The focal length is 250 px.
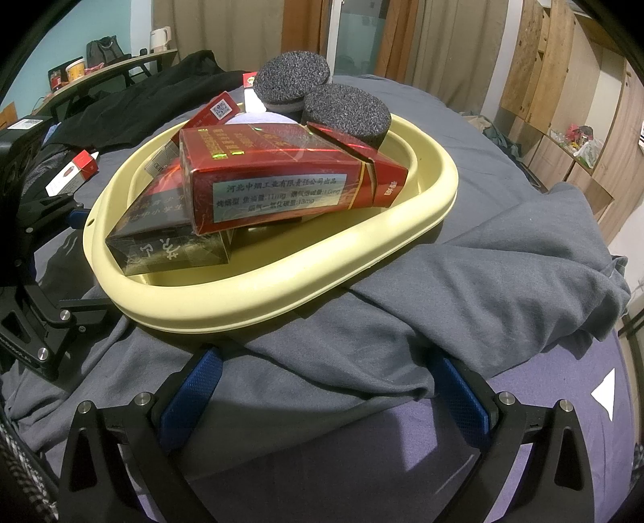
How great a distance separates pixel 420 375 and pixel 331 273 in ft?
0.190

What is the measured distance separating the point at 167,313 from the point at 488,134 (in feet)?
6.293

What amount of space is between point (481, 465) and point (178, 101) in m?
0.608

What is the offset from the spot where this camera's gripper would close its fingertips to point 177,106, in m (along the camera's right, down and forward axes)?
(-0.289, -0.382, 0.227)

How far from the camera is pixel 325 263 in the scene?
0.291ft

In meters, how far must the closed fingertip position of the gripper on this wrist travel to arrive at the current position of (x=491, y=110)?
2.226

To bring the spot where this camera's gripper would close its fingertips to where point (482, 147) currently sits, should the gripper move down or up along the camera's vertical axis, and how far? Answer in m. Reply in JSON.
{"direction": "up", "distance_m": 0.216}

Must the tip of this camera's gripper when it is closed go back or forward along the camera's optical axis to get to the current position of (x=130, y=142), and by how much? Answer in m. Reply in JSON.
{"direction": "forward", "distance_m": 0.181}

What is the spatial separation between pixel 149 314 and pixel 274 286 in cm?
4.8

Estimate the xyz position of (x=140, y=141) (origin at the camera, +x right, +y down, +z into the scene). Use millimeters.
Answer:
(-332, -252, 323)

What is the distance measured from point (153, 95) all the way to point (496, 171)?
0.637 meters

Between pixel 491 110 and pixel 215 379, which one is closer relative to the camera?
pixel 215 379

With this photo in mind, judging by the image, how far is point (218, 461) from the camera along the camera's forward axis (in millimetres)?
70

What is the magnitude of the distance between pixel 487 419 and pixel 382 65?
2128mm

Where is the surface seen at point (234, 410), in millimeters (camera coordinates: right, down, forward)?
(-35, 53, 88)

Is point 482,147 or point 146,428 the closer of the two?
point 146,428

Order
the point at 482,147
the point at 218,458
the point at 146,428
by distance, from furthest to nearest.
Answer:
the point at 482,147 > the point at 218,458 > the point at 146,428

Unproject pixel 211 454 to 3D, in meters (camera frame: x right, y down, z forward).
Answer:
(-0.041, 0.066, 0.071)

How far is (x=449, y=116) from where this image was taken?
33.5 centimetres

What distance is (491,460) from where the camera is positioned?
0.040 meters

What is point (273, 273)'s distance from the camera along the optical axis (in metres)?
0.084

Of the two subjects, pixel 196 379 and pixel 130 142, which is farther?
pixel 130 142

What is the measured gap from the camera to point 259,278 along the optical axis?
0.271 feet

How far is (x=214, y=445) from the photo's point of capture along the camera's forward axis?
0.243 feet

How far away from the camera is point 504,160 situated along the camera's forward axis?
9.74 inches

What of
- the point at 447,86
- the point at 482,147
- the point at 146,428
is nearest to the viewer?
the point at 146,428

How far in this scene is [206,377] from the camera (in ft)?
0.290
